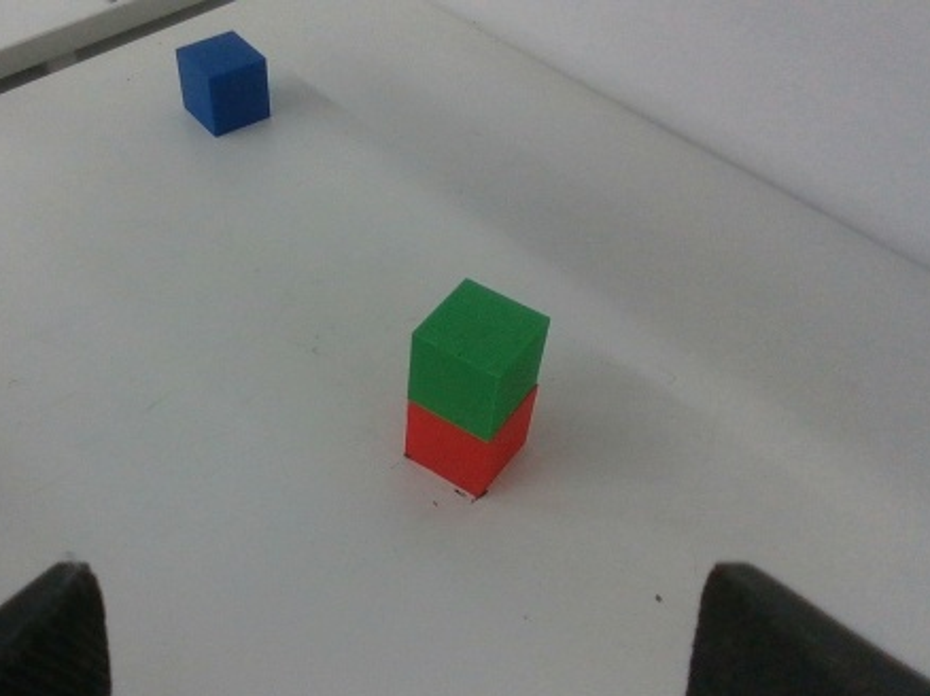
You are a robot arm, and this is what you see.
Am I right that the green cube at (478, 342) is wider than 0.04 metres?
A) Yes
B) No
A

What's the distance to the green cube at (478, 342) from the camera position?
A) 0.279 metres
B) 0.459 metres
B

